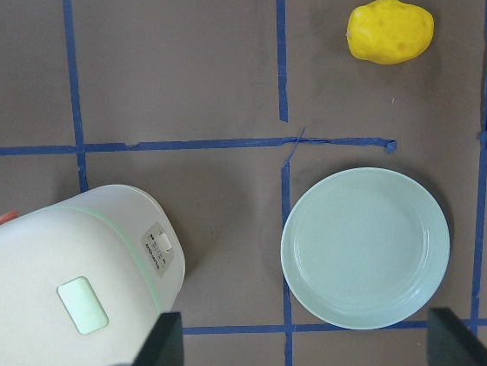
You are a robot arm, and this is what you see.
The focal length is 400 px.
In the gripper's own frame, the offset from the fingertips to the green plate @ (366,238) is 4.0 in right, 2.1 in down and 12.9 in forward.
